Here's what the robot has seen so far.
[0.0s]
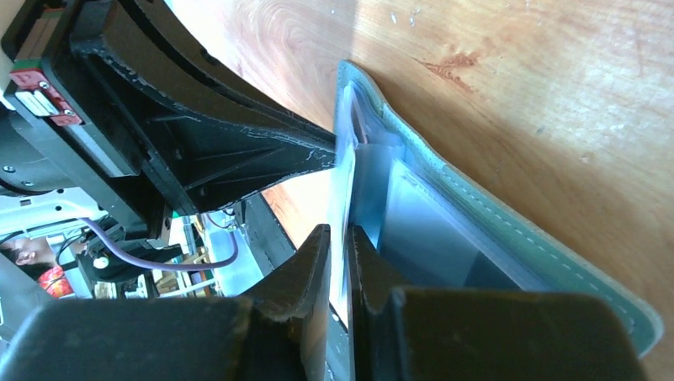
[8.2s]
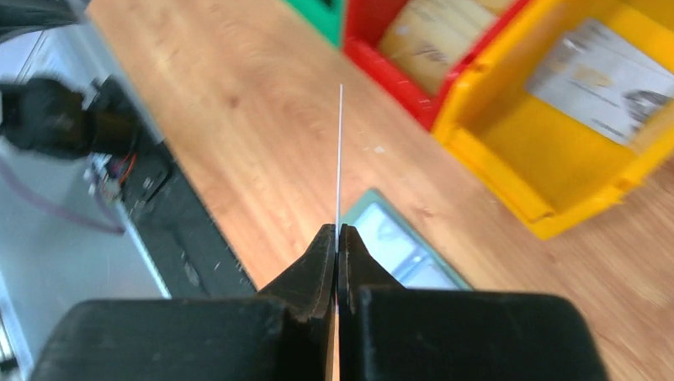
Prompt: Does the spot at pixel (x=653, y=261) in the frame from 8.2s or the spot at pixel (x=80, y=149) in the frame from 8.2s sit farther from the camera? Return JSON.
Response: {"estimate": "spot at pixel (x=80, y=149) in the frame from 8.2s"}

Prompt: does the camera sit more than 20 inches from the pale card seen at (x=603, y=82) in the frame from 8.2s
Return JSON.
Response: {"estimate": false}

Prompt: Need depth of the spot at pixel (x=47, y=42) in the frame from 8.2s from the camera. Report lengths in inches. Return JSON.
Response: {"estimate_in": 24.0}

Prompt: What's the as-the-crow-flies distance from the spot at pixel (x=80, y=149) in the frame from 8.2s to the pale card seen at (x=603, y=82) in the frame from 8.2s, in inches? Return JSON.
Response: {"estimate_in": 20.7}

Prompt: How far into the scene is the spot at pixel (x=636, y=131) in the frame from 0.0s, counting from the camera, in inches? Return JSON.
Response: {"estimate_in": 3.2}

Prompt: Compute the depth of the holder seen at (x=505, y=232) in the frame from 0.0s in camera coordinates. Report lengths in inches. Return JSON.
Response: {"estimate_in": 4.0}

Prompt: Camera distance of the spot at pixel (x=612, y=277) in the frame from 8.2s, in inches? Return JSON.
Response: {"estimate_in": 10.7}

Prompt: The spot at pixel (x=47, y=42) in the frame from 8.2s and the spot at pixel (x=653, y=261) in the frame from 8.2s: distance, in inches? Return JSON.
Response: {"estimate_in": 33.9}

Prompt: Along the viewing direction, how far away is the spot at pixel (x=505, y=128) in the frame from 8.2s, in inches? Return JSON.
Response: {"estimate_in": 11.9}

